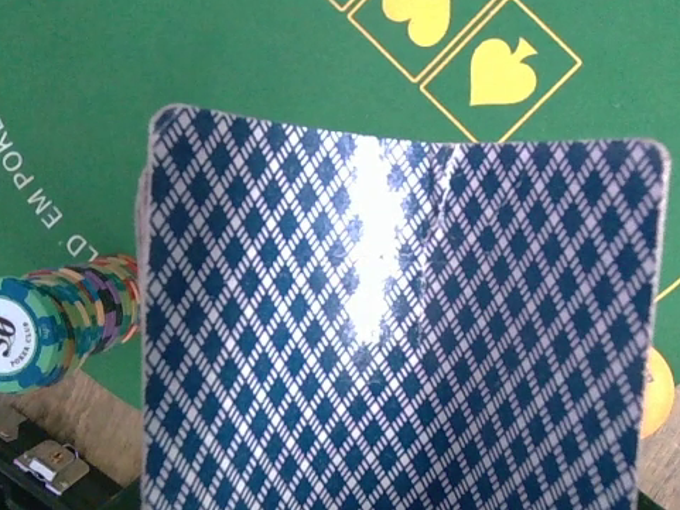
Is point x=58, y=93 less than 60 cm from the camera?
Yes
Is the glossy diamond-patterned deck @ x=397, y=363 less than 9 cm from the camera?
Yes
Is point x=368, y=256 less than 4 cm from the camera?
No
